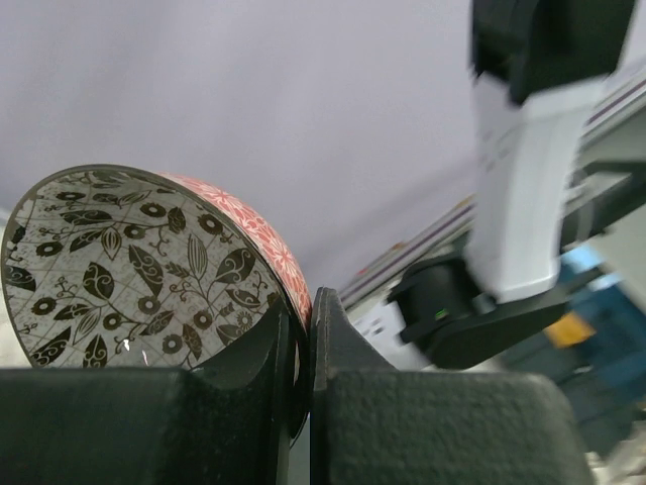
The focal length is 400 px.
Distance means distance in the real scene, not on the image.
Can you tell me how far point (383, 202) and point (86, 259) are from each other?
0.550 meters

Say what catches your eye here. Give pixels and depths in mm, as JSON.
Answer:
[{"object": "red bowl", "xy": [131, 268], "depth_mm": 175}]

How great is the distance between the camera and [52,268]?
16.3 cm

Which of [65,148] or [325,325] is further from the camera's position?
[65,148]

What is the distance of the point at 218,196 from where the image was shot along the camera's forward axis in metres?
0.131

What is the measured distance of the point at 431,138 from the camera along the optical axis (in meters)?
0.608

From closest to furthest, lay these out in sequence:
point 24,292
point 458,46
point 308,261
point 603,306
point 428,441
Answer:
point 428,441 → point 24,292 → point 458,46 → point 308,261 → point 603,306

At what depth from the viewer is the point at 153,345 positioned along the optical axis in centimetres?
18.0

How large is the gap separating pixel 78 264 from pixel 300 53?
0.394 m

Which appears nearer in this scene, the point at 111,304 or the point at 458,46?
the point at 111,304

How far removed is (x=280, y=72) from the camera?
1.582 ft

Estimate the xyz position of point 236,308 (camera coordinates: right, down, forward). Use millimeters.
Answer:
(-39, 26, 169)

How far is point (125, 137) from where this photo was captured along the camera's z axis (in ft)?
1.619

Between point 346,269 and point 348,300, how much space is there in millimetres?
70

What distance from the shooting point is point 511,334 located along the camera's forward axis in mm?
342

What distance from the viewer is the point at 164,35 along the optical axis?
42.9 cm

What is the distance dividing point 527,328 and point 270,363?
1.061ft

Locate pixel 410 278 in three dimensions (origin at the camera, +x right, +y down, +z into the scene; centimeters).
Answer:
(8.0, 2.9, 38.1)
